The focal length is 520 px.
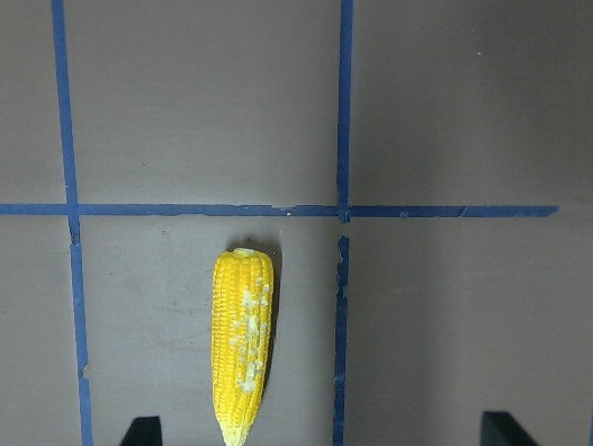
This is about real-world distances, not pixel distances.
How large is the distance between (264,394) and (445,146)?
10.85 inches

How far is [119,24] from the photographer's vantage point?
0.43m

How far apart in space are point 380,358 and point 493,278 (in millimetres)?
123

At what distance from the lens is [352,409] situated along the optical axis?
0.48 m

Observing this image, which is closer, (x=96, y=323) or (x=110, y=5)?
(x=110, y=5)

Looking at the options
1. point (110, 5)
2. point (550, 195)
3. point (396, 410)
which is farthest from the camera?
point (396, 410)

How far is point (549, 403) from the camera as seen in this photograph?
485 mm

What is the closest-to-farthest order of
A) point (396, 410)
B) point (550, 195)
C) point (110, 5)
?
1. point (110, 5)
2. point (550, 195)
3. point (396, 410)

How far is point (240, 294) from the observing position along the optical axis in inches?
16.53

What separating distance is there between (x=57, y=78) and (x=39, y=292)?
7.50 inches

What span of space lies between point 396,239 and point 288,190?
104mm

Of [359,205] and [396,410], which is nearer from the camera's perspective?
[359,205]

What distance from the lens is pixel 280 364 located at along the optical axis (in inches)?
18.82

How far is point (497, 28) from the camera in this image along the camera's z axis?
433 millimetres

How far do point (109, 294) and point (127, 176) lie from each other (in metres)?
0.11

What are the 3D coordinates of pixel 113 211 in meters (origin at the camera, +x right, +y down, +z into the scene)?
(-0.162, -0.010, 0.454)

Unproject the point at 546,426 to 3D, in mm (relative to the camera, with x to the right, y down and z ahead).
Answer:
(233, 190, 489)

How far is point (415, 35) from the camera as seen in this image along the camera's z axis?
43.3cm

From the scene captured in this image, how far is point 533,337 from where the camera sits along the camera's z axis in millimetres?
475

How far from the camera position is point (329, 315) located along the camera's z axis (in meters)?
0.47

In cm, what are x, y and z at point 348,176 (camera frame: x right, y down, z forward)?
(4.4, -4.0, 45.1)

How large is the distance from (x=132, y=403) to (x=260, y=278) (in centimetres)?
18.8

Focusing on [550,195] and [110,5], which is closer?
[110,5]
